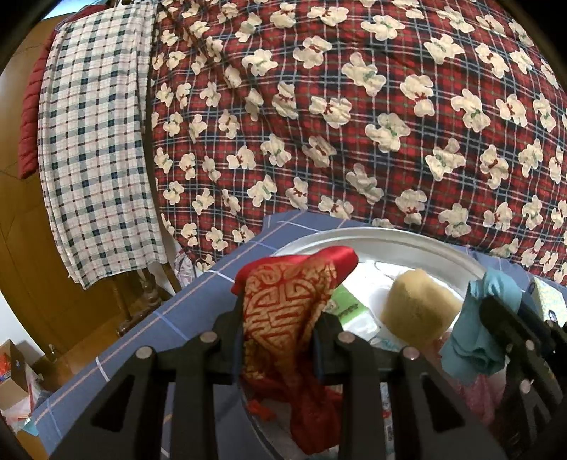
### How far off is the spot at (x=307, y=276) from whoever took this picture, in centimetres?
9.4

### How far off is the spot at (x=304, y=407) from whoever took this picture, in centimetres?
7.6

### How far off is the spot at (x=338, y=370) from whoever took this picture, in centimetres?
6.5

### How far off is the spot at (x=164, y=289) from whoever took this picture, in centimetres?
98.6

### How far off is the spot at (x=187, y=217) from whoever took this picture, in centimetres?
62.2

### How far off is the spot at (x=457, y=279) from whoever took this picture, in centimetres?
18.7

